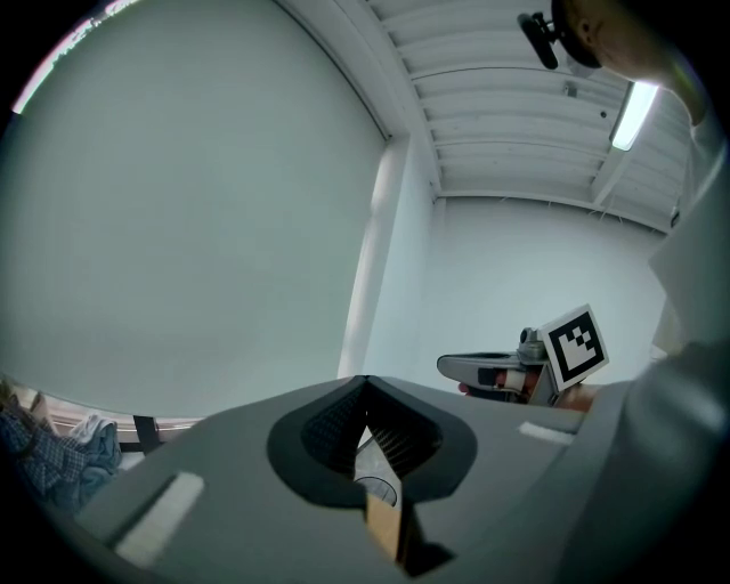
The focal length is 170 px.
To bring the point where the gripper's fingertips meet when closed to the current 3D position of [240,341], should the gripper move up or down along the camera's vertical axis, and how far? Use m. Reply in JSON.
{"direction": "down", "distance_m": 0.119}

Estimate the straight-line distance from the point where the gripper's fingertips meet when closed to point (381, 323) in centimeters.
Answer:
90.9

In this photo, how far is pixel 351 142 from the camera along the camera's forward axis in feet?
2.719

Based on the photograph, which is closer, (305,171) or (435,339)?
(305,171)

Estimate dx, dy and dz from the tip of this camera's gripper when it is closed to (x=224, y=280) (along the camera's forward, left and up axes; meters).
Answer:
(0.338, 0.446, 0.088)

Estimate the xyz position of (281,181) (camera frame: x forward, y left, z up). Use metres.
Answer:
(0.554, 0.319, 0.417)

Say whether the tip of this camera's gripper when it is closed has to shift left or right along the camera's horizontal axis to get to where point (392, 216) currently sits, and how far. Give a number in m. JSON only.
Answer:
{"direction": "right", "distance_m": 0.165}

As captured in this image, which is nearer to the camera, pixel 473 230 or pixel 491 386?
pixel 491 386

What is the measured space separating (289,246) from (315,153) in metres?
0.466

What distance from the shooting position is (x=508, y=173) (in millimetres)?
1346

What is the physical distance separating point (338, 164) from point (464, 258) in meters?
1.549

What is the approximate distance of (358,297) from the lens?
39.21 inches

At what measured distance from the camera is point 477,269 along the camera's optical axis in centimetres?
161.0

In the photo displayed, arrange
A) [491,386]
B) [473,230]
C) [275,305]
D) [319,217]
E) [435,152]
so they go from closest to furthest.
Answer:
[491,386] < [275,305] < [319,217] < [435,152] < [473,230]

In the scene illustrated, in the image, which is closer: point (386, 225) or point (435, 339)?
point (386, 225)

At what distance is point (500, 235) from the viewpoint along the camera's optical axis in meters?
1.554

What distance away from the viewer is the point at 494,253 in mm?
1554

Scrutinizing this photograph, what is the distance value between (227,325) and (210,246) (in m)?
0.252

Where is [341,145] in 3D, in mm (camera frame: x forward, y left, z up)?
(773, 128, 799)

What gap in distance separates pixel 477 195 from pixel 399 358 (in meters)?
1.978

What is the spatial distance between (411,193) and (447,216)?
917mm

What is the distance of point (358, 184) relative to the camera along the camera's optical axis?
3.061 feet

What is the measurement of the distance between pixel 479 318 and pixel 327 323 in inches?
58.37

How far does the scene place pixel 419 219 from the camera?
1.433 metres

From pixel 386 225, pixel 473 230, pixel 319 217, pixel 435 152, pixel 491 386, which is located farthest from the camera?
pixel 473 230

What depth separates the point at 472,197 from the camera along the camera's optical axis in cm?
175.6

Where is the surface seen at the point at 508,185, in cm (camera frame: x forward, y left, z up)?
(143.5, -162.4, 120.4)
